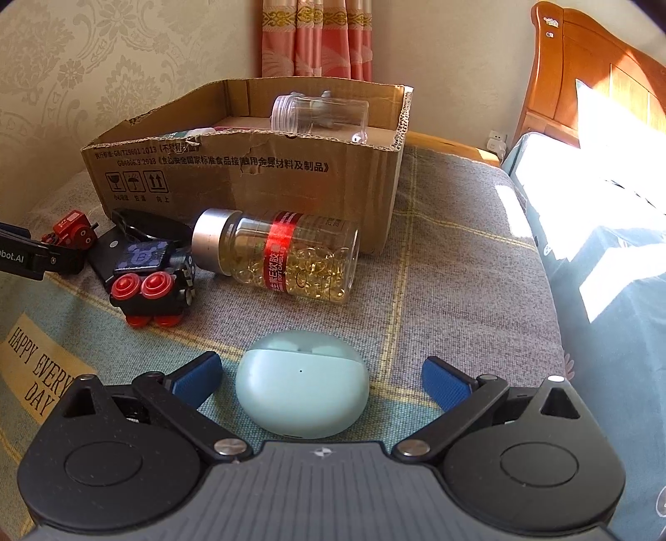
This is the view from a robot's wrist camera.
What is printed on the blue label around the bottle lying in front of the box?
The label is red, not blue.
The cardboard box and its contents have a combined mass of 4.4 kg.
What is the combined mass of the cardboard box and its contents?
4.4 kg
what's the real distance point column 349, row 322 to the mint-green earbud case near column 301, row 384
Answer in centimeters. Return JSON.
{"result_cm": 5.7}
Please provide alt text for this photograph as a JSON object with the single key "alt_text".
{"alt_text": "A robotic gripper faces assorted small items and a box on a checked cloth, with a bed in the background."}
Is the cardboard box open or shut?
Open
